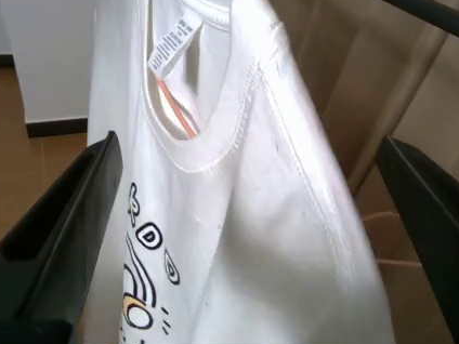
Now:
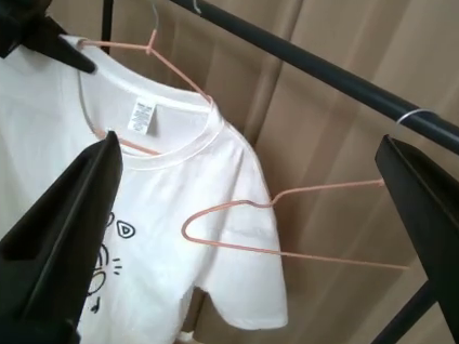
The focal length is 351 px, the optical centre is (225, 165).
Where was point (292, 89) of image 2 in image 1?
[447, 78]
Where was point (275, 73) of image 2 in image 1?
[428, 60]
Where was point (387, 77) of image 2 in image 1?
out of view
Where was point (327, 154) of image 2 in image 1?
out of view
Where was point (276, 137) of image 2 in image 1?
[417, 133]
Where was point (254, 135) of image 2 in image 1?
[391, 129]
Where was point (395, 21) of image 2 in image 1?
out of view
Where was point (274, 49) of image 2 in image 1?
[442, 21]
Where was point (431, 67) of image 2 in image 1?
out of view
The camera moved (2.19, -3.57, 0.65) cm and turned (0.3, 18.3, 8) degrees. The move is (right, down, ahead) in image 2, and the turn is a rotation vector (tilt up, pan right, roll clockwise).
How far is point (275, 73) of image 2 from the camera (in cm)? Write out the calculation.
Same point in image 1: (428, 60)
Lens distortion: small
Without the rotation = (428, 60) rotated by (-0.3, -18.3, -8) degrees = (284, 57)
Shift in y = 57 - 73 = -16 px
Pixels from centre = 57 - 165 = -108 px
Depth = (focal length · move down - pixels from centre · move ahead) / shift = (351 · (-3.57) - (-108) · 0.65) / (-16) = (-1253.07 - (-70.2)) / (-16) = -1182.87 / (-16) = 73.9 cm
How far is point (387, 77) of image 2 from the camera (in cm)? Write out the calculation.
Same point in image 1: out of view, so can't triangulate
Depth ≈ 58.1 cm
